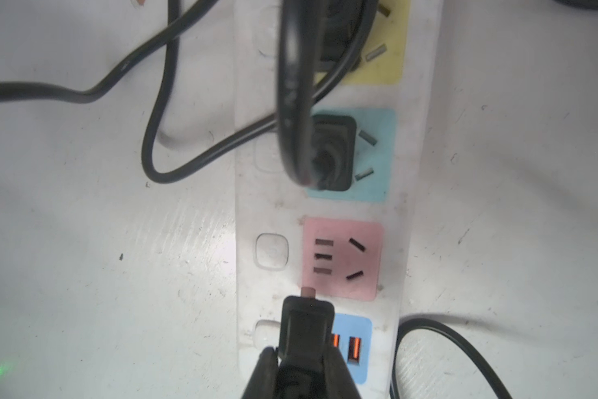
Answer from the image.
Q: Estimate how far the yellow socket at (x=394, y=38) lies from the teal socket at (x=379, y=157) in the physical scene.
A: Approx. 4.1 cm.
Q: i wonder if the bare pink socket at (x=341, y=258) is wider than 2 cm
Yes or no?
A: Yes.
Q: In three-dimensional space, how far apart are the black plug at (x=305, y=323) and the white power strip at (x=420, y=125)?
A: Approx. 8.2 cm.
